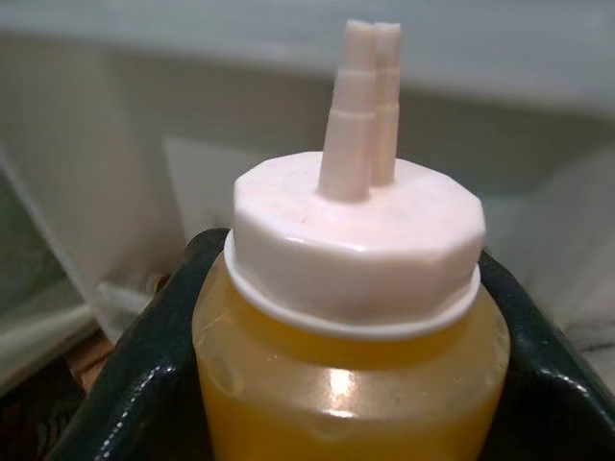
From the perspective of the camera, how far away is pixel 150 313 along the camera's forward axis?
0.205 feet

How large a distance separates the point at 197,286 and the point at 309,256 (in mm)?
25

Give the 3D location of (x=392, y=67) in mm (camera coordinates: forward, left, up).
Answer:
(59, -13, 24)

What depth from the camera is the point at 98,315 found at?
36.1 cm

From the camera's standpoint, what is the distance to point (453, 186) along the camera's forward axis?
2.60 inches

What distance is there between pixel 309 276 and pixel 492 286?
38 millimetres

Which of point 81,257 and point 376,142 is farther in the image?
point 81,257

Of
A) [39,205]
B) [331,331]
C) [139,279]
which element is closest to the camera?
[331,331]

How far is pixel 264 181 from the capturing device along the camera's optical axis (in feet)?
0.206

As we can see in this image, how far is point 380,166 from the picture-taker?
61mm

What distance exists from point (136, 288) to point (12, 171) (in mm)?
160

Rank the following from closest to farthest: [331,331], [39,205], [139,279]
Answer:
[331,331]
[39,205]
[139,279]

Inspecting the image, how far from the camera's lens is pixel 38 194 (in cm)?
28.1

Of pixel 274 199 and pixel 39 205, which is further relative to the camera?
pixel 39 205

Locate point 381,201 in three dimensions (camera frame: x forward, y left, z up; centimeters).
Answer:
(6.0, -1.1, 0.4)

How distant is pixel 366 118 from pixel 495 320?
37mm

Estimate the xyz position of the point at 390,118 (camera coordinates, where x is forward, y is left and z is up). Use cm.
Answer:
(6.0, -1.3, 1.7)

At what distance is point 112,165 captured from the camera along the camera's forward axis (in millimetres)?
314

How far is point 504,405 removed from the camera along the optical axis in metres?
0.062

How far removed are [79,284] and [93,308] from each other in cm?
3.1

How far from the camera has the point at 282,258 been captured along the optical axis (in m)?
0.052

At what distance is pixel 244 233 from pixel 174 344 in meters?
0.020
